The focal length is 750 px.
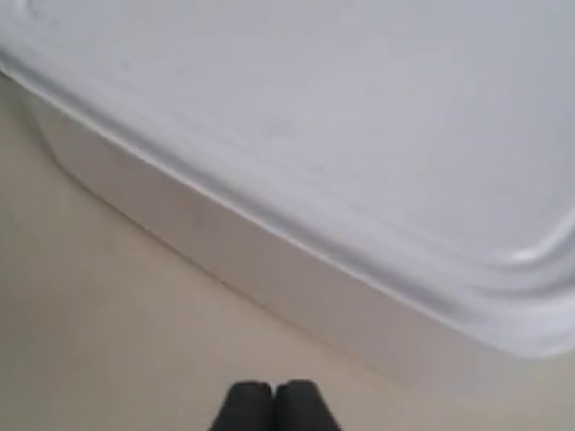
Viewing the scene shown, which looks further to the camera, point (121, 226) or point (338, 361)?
point (121, 226)

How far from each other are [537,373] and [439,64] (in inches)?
3.44

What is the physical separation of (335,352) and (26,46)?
120mm

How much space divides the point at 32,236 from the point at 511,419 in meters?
0.16

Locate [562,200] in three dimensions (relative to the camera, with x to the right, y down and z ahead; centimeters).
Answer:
(5.9, -0.3, 16.4)

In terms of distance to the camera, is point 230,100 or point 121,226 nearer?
point 230,100

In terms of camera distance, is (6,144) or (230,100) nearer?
(230,100)

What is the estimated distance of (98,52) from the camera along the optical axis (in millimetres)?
202

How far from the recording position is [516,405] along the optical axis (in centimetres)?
20.2

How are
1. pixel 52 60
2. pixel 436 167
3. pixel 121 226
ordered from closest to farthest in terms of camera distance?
pixel 436 167 < pixel 52 60 < pixel 121 226

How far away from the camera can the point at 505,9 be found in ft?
0.66

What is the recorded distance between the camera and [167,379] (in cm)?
21.3

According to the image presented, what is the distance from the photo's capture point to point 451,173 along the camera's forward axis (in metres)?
0.17

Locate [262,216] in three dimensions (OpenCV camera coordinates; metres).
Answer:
(-0.006, 0.000, 0.170)

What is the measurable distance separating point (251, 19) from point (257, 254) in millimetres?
64

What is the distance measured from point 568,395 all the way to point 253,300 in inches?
3.56

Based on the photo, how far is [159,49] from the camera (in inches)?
7.92

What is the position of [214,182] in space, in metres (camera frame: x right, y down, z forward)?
(-0.017, -0.008, 0.176)

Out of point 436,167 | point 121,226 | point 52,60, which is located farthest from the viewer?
point 121,226

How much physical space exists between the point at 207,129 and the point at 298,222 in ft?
0.12

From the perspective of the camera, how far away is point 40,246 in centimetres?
24.3

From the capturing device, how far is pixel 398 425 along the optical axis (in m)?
0.20

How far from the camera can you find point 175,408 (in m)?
0.21
